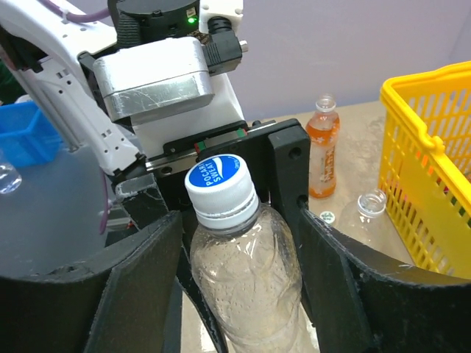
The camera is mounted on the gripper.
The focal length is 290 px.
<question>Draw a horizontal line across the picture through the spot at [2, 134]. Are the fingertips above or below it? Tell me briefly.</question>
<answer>The fingertips appear below the spot at [2, 134] in the picture.</answer>
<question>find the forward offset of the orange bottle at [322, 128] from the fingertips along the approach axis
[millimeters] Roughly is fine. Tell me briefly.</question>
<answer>285 millimeters or so.</answer>
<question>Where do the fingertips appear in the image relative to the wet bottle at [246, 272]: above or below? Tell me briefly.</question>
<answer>The fingertips appear above the wet bottle at [246, 272] in the image.</answer>
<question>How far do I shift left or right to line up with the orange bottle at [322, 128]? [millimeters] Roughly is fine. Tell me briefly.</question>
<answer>From here, 133 millimeters right.</answer>
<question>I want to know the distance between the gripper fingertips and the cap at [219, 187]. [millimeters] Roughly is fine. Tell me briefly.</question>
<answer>The cap at [219, 187] is 35 millimeters away.</answer>
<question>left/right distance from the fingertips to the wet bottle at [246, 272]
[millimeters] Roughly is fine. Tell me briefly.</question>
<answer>I'd say 4 millimeters right.</answer>
